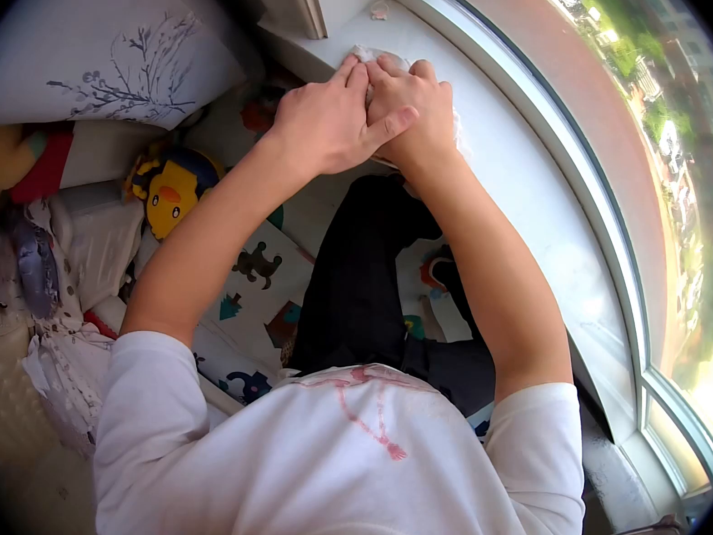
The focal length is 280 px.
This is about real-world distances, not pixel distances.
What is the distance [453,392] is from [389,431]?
1.017 feet

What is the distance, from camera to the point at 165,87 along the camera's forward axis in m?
0.216

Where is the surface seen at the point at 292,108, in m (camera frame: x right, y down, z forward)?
(-0.055, -0.137, 0.208)

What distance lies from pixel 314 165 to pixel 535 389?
268 millimetres

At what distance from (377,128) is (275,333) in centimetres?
98.9

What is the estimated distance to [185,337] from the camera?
0.739 ft

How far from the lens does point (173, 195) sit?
26.99 inches

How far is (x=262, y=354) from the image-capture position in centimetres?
110.8

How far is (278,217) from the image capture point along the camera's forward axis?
923 millimetres

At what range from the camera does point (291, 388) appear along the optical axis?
263 millimetres

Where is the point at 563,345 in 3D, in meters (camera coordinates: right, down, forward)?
(0.202, 0.075, 0.207)

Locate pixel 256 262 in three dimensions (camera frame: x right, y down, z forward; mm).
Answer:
(-365, -18, 969)

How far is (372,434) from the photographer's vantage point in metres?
0.216

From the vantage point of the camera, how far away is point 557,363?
0.203 m

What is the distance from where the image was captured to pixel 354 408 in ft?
0.784
